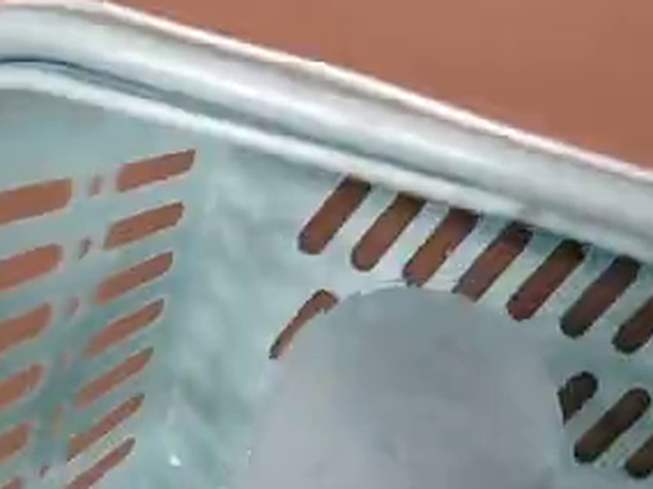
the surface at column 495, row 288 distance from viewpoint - 28.9 centimeters.
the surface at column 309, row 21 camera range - 28.7 centimeters.
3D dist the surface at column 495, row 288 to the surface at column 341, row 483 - 17.7 centimeters.
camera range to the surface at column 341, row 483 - 12.1 centimeters.
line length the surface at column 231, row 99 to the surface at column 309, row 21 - 15.7 centimeters.
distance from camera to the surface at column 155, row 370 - 31.5 centimeters.
